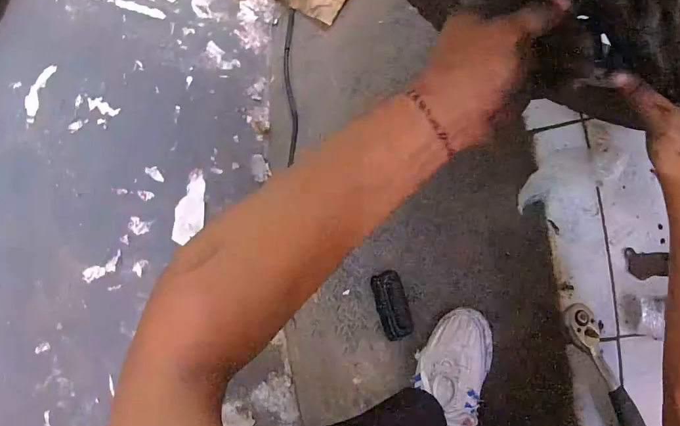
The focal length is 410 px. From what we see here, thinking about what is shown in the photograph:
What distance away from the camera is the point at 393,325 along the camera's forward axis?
626mm

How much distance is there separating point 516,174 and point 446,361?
0.921 feet

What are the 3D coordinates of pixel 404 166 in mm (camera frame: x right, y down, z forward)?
(37, -27, 235)

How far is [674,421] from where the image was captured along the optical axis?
21.3cm

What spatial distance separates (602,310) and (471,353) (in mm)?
189

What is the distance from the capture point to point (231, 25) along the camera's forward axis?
0.913 metres

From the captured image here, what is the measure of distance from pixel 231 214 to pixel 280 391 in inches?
25.31

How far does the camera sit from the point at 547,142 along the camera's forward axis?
1.652ft

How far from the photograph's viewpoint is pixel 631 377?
375 mm

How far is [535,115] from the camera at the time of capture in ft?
1.683

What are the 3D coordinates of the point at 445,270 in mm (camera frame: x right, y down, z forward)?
(156, 85, 584)

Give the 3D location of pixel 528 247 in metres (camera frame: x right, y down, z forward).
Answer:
(0.254, 0.044, 0.507)

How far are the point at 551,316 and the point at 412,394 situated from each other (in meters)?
0.218

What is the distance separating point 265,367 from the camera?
0.761 metres

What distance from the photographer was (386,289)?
63.4cm

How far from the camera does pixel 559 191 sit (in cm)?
48.6
